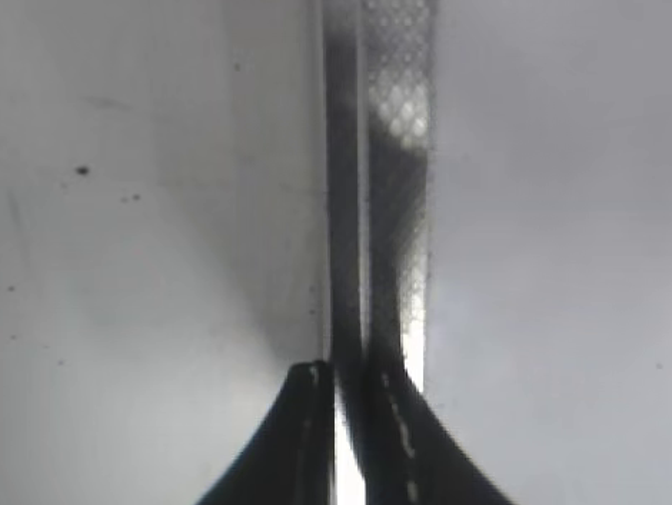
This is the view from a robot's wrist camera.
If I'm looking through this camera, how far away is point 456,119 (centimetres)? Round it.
11 centimetres
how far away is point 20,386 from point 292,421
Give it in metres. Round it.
0.06 metres
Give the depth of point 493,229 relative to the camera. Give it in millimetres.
116 millimetres
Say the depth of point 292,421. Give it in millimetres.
96 millimetres
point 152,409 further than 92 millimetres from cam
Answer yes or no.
Yes
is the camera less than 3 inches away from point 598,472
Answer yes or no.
No
